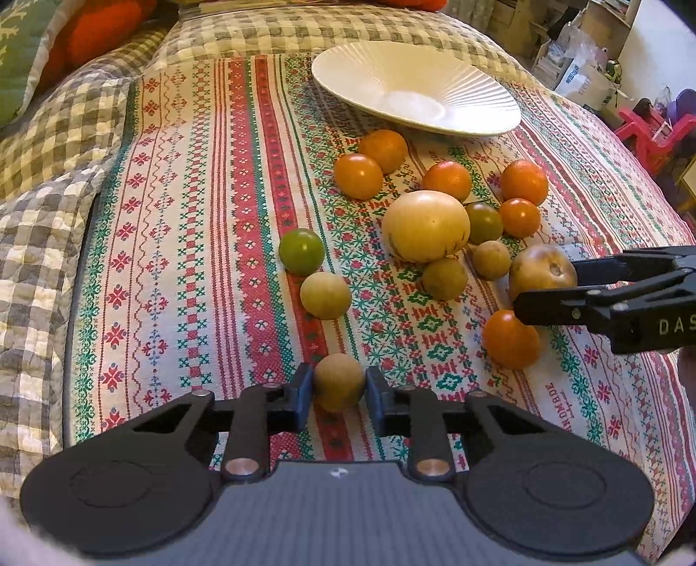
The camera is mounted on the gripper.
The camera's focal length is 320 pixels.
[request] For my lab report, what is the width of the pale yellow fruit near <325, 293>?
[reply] 0.029 metres
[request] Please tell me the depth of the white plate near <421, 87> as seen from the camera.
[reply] 0.308 metres
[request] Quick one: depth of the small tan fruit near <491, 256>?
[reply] 0.191 metres
